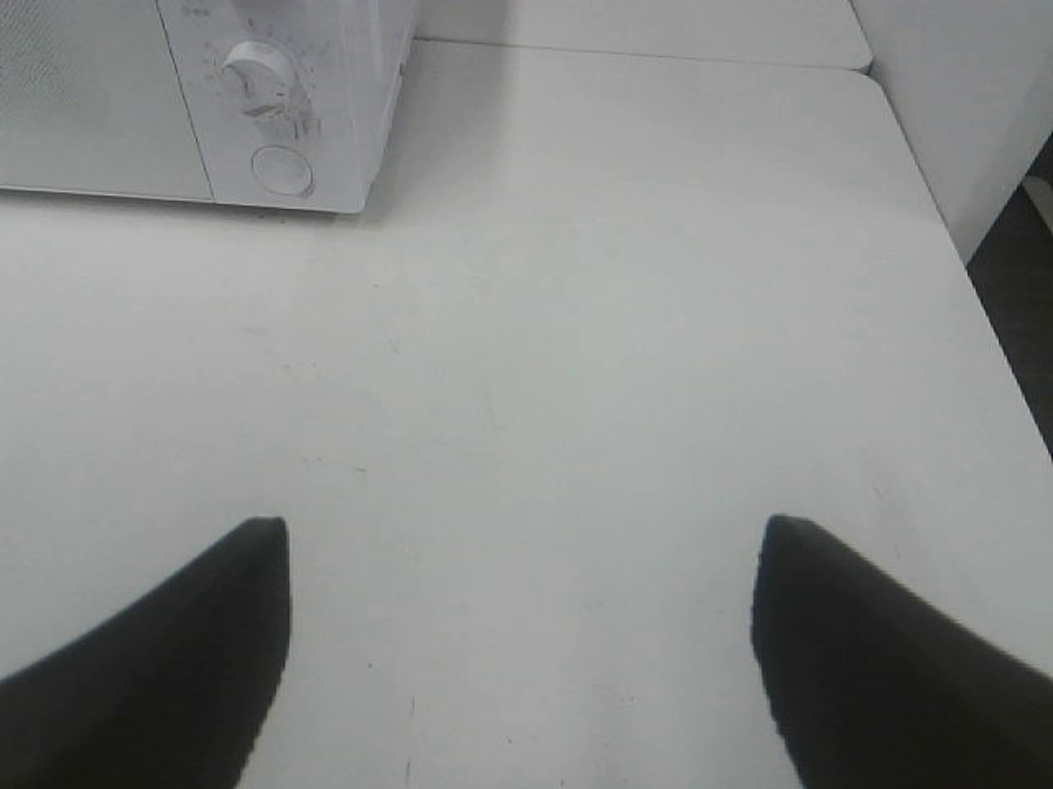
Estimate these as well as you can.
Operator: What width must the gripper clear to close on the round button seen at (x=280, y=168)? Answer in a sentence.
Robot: I'd estimate 3.4 cm.
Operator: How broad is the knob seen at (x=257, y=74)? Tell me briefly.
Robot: Best guess: 3.7 cm.
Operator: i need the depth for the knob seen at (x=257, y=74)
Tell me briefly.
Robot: About 42.6 cm from the camera.
